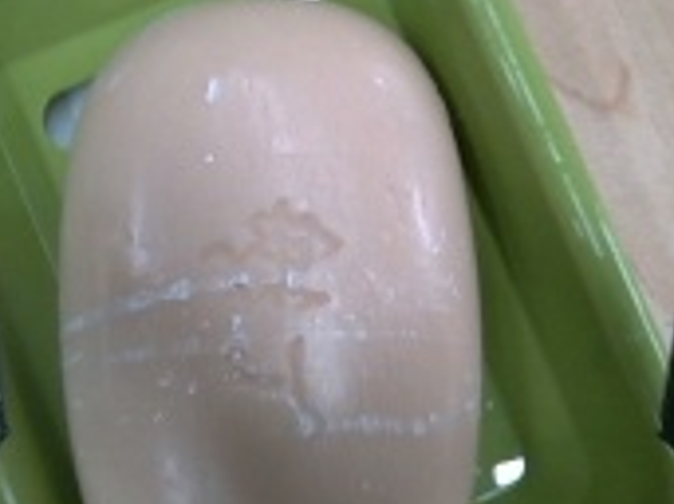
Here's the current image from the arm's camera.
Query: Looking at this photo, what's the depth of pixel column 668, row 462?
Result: Around 4.8 inches.
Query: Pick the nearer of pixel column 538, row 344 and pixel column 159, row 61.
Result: Pixel column 159, row 61.
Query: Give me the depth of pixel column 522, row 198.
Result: Around 5.3 inches.
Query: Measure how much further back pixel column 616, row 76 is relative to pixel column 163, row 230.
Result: Around 1.9 inches.
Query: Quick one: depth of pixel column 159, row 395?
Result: Around 4.2 inches.
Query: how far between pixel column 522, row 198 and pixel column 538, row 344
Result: Around 1.0 inches.
